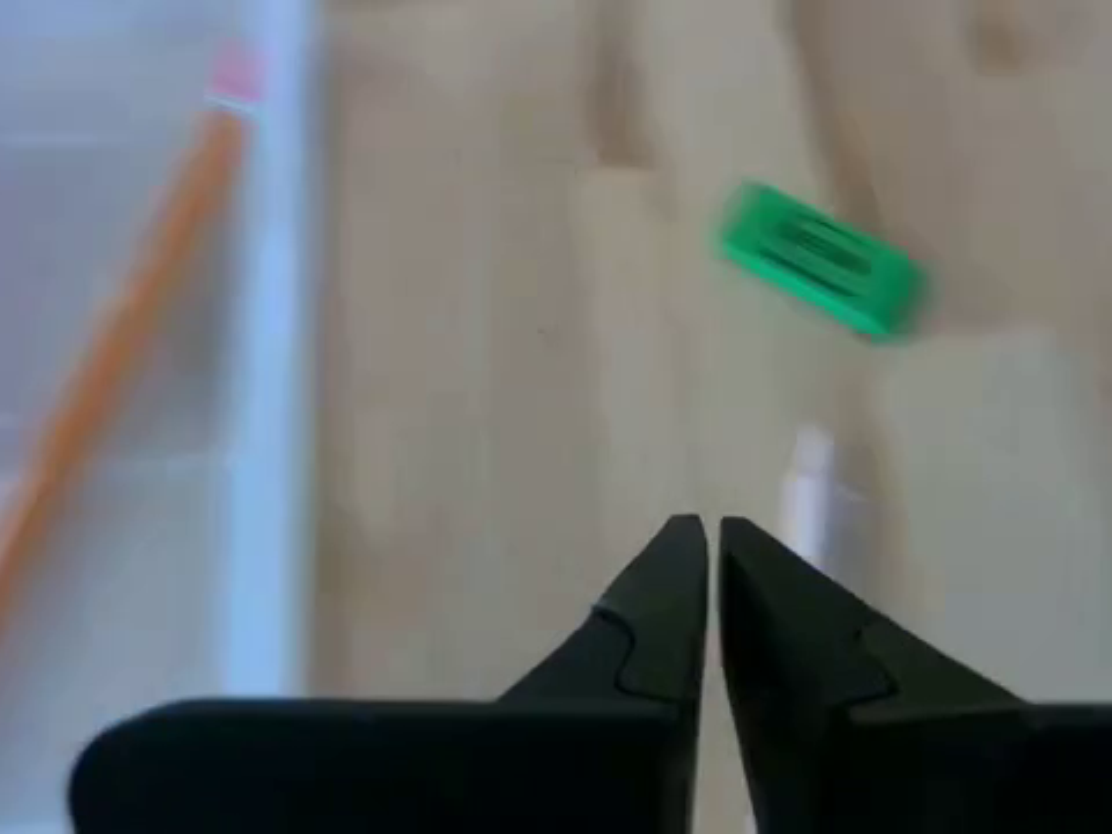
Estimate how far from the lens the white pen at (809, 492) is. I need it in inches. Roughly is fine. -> 6 in
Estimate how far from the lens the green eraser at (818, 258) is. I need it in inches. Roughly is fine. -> 6 in
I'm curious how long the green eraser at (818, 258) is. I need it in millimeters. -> 47 mm
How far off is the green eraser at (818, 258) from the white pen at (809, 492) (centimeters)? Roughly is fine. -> 5 cm
